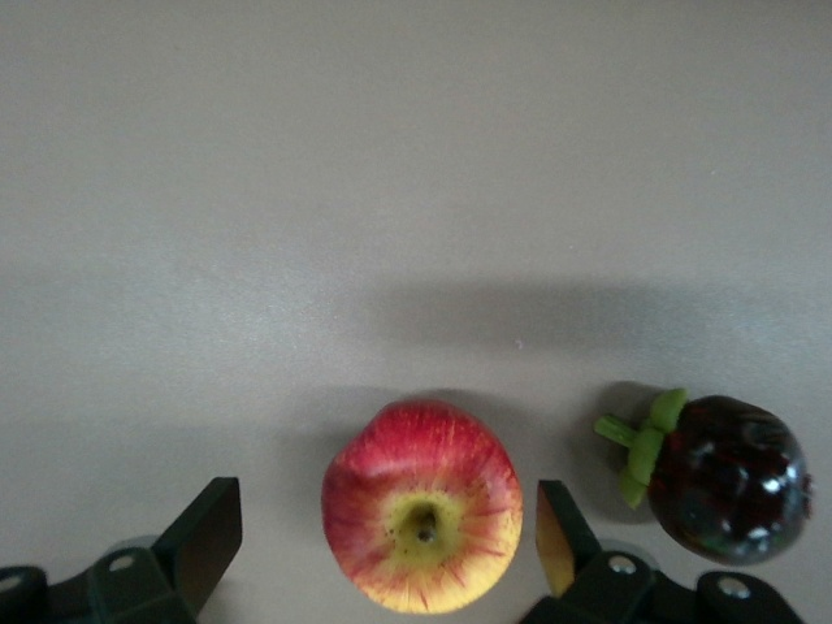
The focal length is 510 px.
The left/right gap between the gripper fingers and the apple measures 11 mm right.
